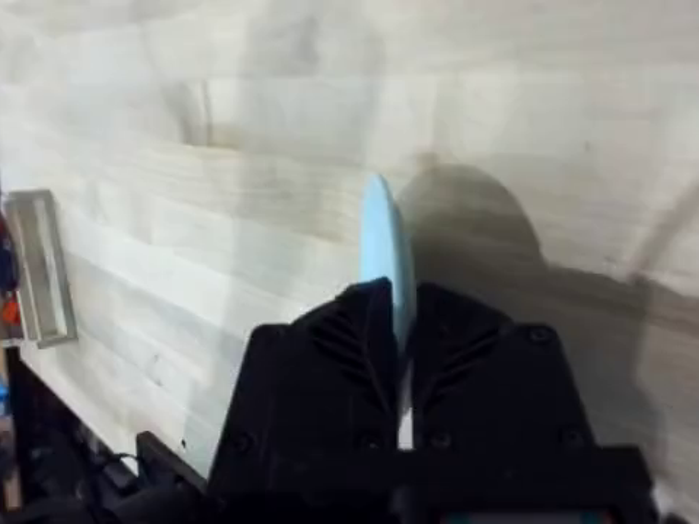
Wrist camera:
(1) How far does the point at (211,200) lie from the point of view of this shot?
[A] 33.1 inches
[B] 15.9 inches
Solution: [B] 15.9 inches
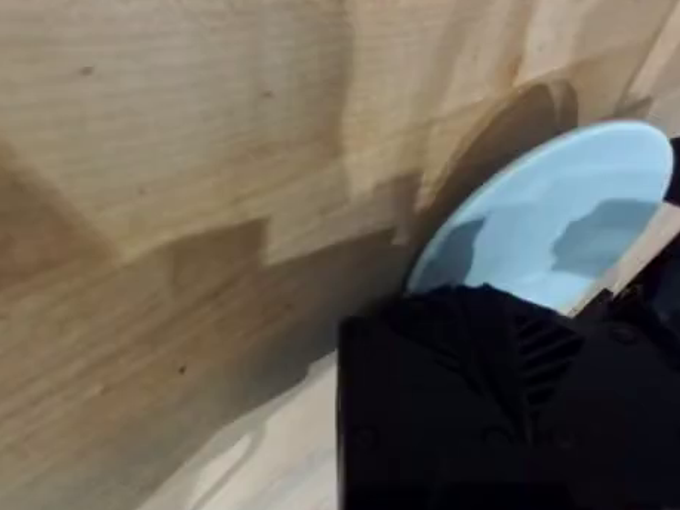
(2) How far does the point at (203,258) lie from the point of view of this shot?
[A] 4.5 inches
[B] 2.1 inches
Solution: [A] 4.5 inches
